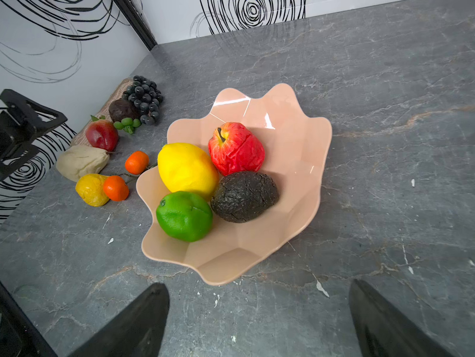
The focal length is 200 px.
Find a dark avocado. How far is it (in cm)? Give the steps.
Pixel: (247, 191)
Endpoints: (215, 213), (270, 177)
Span in the image = √((270 − 215)² + (213 − 177)²) = 66 px
Real span ≈ 7.3 cm
Distance from the camera = focal length × real span ÷ span in the image = 200 × 7.3 ÷ 66 = 22.1 cm
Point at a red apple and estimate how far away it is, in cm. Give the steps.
Pixel: (235, 148)
Endpoints: (209, 151), (262, 144)
Span in the image = √((262 − 209)² + (151 − 144)²) = 53 px
Real span ≈ 6.9 cm
Distance from the camera = focal length × real span ÷ span in the image = 200 × 6.9 ÷ 53 = 26.0 cm
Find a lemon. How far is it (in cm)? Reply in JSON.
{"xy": [89, 185], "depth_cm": 34.6}
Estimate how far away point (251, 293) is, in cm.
22.3
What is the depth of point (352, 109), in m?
0.301
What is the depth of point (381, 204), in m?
0.224
